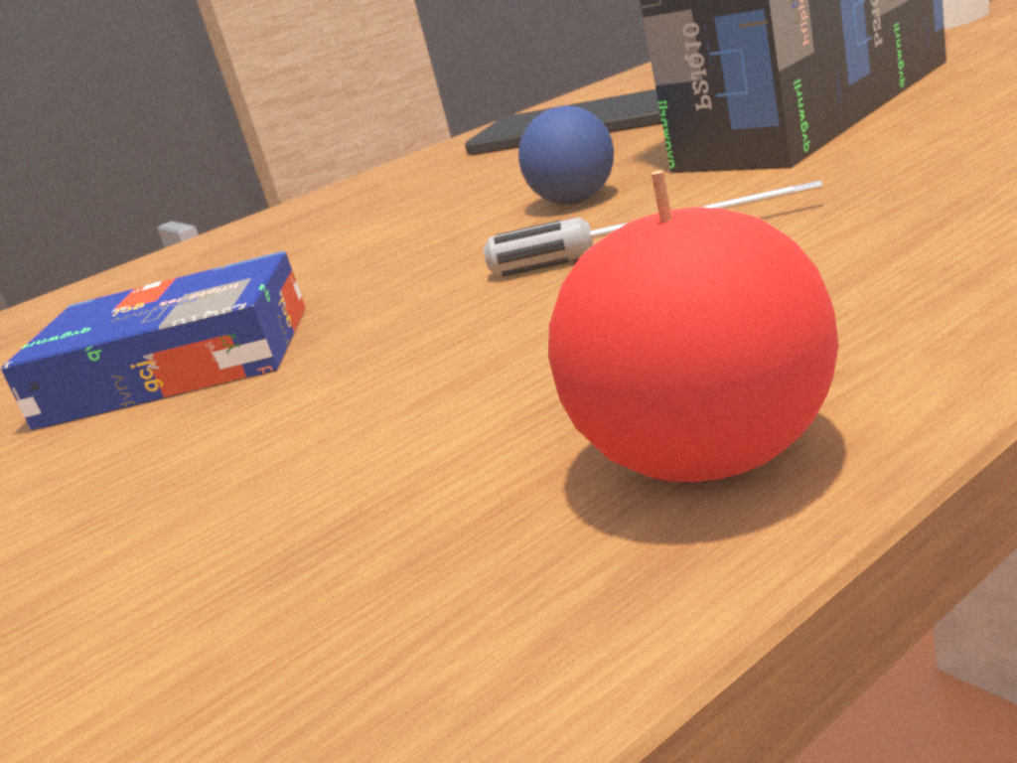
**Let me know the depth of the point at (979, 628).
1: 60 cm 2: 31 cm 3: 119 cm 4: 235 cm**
3

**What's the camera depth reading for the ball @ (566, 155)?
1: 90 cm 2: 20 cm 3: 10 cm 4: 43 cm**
4

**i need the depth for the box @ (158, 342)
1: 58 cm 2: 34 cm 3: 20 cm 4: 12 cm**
2

